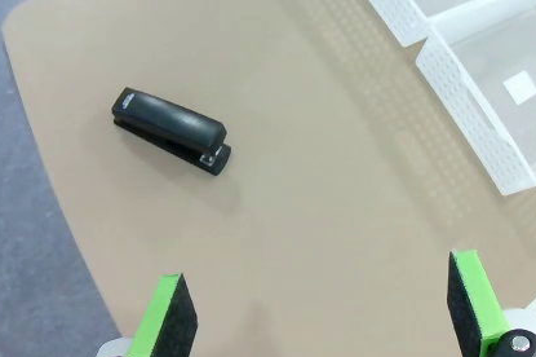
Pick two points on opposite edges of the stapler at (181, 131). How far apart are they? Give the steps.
Real size ≈ 12.0 cm
Endpoints: (117, 101), (229, 154)
Size in pixels = √((229 - 117)² + (154 - 101)²) = 124 px
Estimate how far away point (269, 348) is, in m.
0.405
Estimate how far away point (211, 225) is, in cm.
43.8
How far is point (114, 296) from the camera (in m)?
0.397
